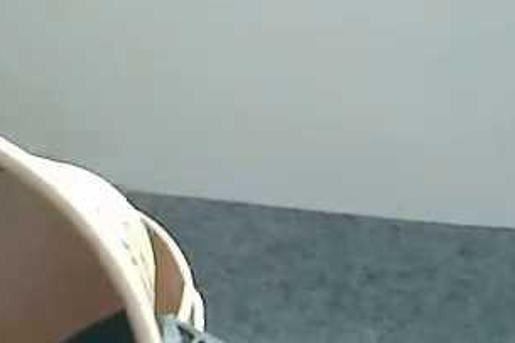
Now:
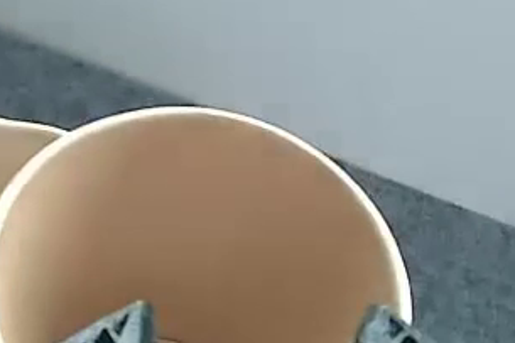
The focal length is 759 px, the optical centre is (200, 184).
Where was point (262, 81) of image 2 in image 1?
[157, 157]
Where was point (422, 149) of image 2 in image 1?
[303, 177]
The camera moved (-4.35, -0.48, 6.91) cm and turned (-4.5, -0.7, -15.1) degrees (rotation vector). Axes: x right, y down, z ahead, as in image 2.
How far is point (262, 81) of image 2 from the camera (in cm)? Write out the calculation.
Same point in image 1: (157, 157)
Lens distortion: small
With the camera's turn undone = (157, 157) rotated by (4.5, 0.7, 15.1) degrees = (182, 89)
Disparity in x = 182 - 262 = -80 px
Pixels from centre = 182 - 200 = -18 px
Depth = (focal length * move right - pixels from centre * move ahead) / disparity = (759 * (-4.35) - (-18) * 6.91) / (-80) = (-3301.65 - (-124.38)) / (-80) = -3177.27 / (-80) = 39.7 cm
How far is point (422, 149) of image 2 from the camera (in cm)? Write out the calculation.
Same point in image 1: (303, 177)
Lens distortion: small
With the camera's turn undone = (303, 177) rotated by (4.5, 0.7, 15.1) degrees = (319, 146)
Disparity in x = 319 - 422 = -103 px
Pixels from centre = 319 - 200 = 119 px
Depth = (focal length * move right - pixels from centre * move ahead) / disparity = (759 * (-4.35) - 119 * 6.91) / (-103) = (-3301.65 - 822.29) / (-103) = -4123.94 / (-103) = 40.0 cm
